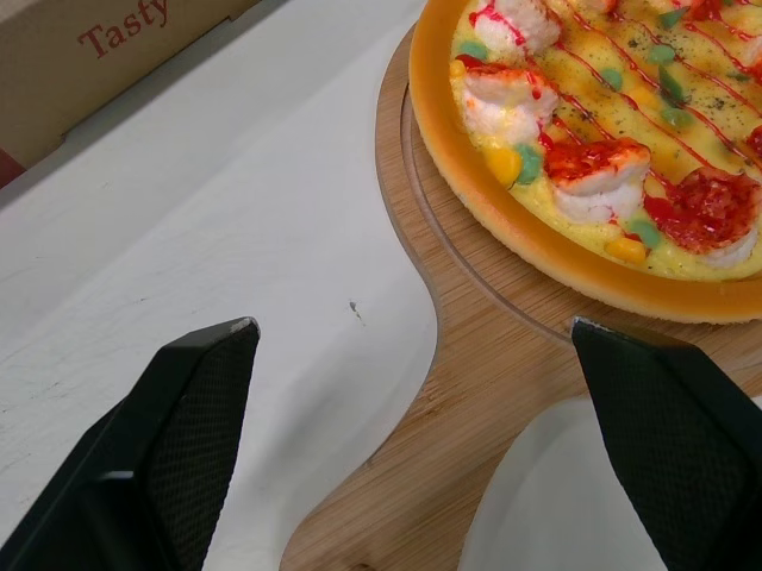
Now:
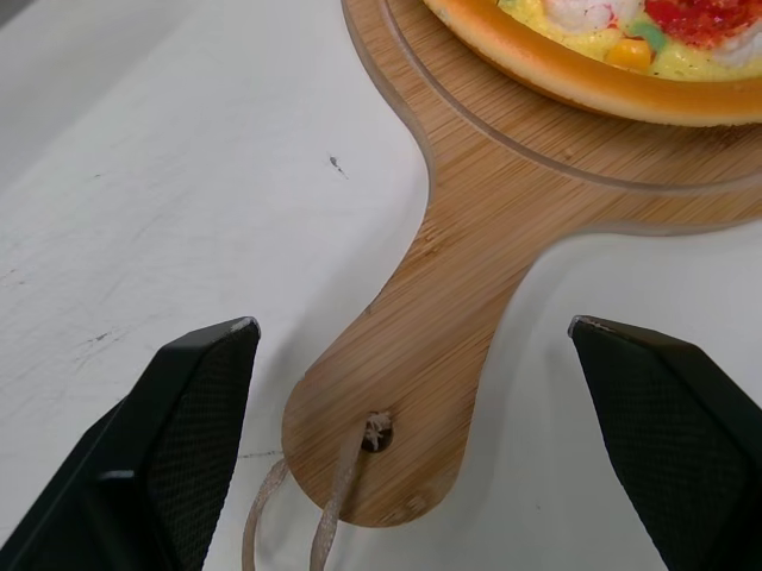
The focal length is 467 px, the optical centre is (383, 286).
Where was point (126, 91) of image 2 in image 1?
[176, 223]
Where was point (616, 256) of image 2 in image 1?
hidden
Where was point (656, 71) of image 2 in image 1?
[650, 266]
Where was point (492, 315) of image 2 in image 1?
[483, 478]
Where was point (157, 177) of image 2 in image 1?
[193, 307]
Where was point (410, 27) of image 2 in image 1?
[433, 192]
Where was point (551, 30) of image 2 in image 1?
[558, 219]
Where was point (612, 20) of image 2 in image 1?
[613, 217]
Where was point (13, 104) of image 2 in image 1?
[79, 227]
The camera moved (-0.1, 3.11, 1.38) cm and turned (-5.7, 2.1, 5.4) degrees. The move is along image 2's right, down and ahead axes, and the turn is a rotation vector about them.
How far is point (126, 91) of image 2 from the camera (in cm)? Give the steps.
In image 1: (176, 223)
Lens distortion: small
Without the rotation = (176, 223) rotated by (5.7, -2.1, -5.4) degrees = (144, 195)
Shift in y = 195 − 91 = 104 px
Pixels from centre = 195 − 286 = -91 px
Depth = (focal length × move down − pixels from centre × move ahead) ÷ shift = (467 × 3.11 − (-91) × 1.38) ÷ 104 = (1452.37 − (-125.58)) ÷ 104 = 1577.95 ÷ 104 = 15.2 cm
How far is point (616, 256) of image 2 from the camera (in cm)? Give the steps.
In image 1: hidden, so can't triangulate
Depth by eye ≈ 13.6 cm
